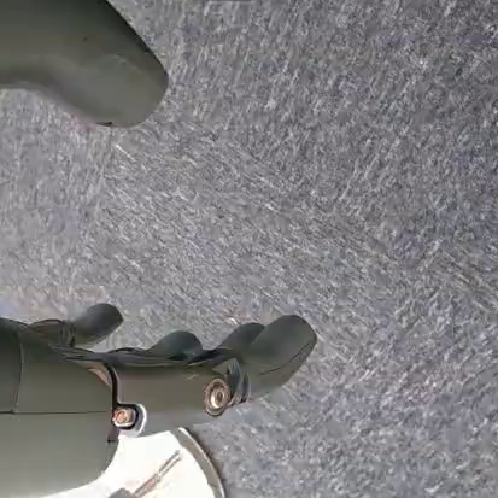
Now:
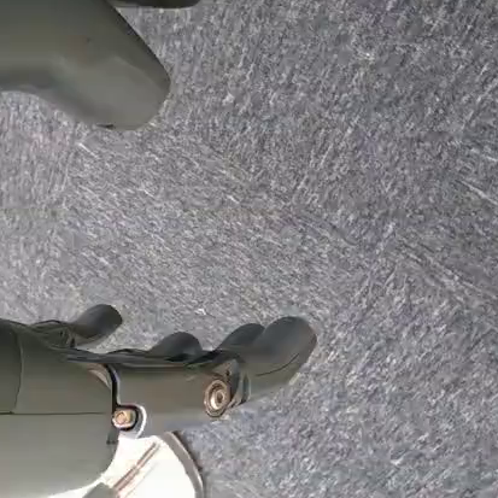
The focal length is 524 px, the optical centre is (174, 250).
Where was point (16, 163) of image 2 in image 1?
[52, 162]
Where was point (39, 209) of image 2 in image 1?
[72, 209]
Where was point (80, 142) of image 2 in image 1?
[117, 144]
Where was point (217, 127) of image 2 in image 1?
[258, 133]
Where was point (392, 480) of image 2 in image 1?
out of view
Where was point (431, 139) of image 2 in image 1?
[486, 153]
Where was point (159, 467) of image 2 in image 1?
[181, 476]
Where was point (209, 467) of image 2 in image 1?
[232, 479]
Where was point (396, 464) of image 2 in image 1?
[430, 493]
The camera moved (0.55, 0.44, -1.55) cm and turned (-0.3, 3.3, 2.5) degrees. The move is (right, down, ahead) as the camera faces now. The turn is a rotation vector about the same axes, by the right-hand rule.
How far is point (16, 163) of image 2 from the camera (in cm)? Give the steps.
Same point in image 1: (52, 162)
Lens distortion: small
Corrected for the turn = (52, 162) rotated by (0.3, -3.3, -2.5) degrees = (16, 164)
Disparity in y = 164 - 163 = 1 px, too small to triangulate
Depth ≈ 97.4 cm
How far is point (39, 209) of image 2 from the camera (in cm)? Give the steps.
Same point in image 1: (72, 209)
Lens distortion: small
Corrected for the turn = (72, 209) rotated by (0.3, -3.3, -2.5) degrees = (38, 211)
Disparity in y = 211 - 209 = 2 px, too small to triangulate
Depth ≈ 98.7 cm
